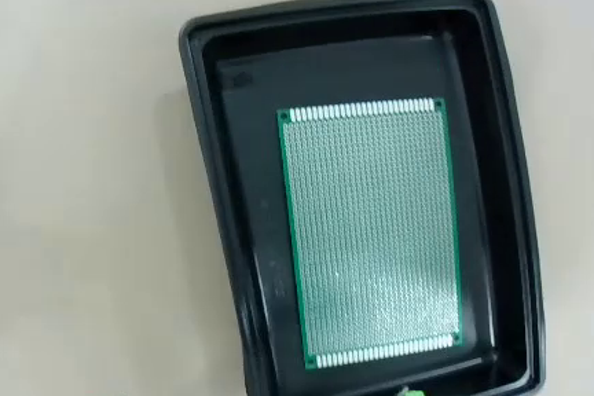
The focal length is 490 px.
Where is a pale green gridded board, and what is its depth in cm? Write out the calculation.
Location: (366, 165)
Edges: (360, 103), (388, 357)
Span in pixels = sqrt((388 - 360)^2 + (357 - 103)^2) = 256 px
True span ≈ 12.1 cm
Depth = focal length * true span / span in pixels = 490 * 12.1 / 256 = 23.2 cm
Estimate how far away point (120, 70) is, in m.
0.209
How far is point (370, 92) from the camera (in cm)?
21.4
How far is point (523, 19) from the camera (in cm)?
21.1
